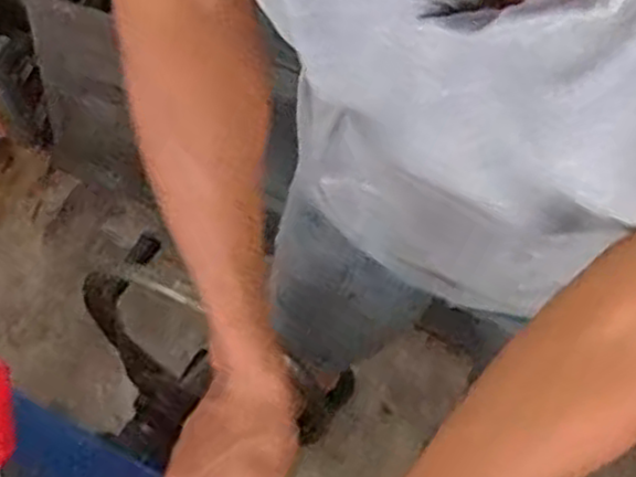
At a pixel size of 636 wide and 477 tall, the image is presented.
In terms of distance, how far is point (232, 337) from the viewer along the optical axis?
0.49 meters

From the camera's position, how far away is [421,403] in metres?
1.32

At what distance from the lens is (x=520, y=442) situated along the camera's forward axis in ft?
1.43

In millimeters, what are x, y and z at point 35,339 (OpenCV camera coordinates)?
(-495, 178, 1434)

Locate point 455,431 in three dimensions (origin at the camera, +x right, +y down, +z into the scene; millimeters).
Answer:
(78, 109, 460)

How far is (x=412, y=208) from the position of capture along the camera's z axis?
0.61m

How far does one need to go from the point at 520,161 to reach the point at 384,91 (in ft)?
0.25

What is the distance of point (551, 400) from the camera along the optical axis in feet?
1.40

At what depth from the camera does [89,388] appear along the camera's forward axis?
1366mm

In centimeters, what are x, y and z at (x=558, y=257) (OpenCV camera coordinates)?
(17.7, 1.4, 59.4)

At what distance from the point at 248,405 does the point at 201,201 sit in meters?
0.13

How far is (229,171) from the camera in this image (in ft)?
1.57

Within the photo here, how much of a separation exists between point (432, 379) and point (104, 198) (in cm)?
69.8

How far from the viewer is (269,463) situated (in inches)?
19.33

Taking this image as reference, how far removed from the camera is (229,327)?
486mm
